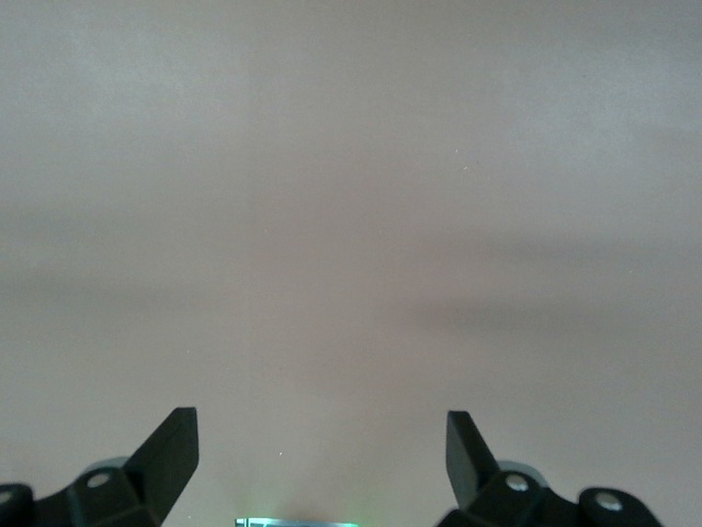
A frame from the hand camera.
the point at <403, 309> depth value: 55.8 centimeters.
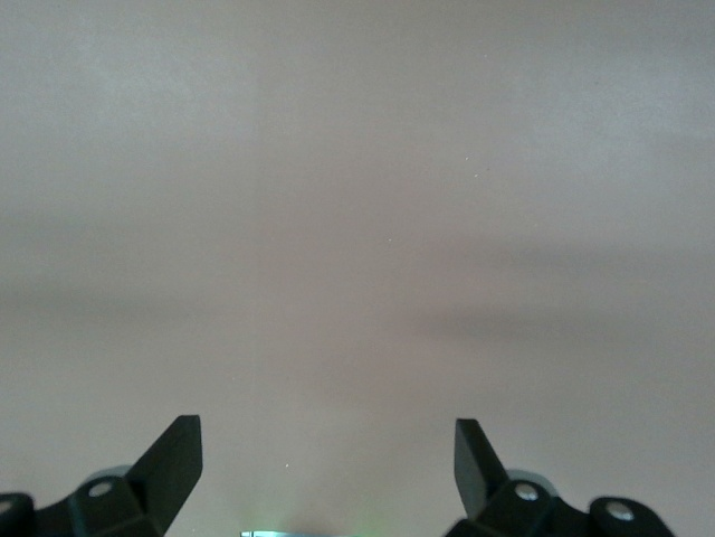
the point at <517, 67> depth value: 48.1 centimeters.
